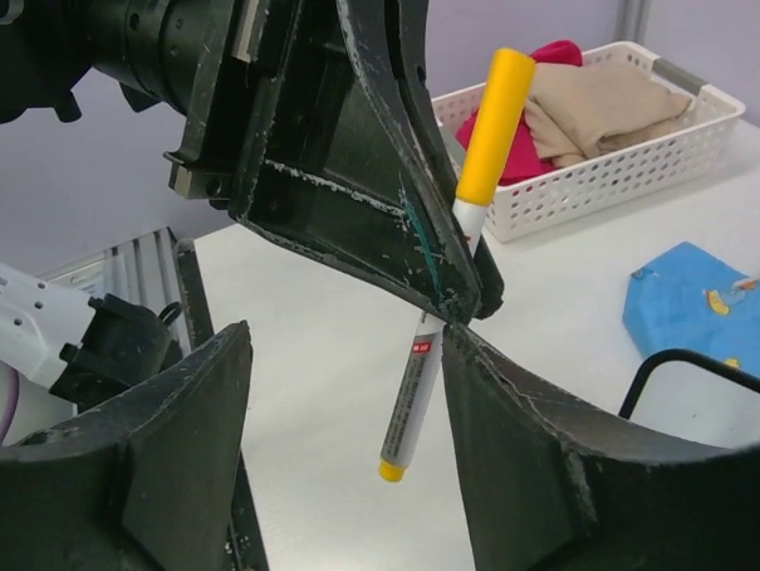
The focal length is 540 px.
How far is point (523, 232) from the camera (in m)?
0.60
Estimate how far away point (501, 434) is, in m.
0.09
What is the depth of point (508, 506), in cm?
8.6
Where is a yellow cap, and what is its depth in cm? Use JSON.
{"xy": [511, 73], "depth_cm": 14.1}
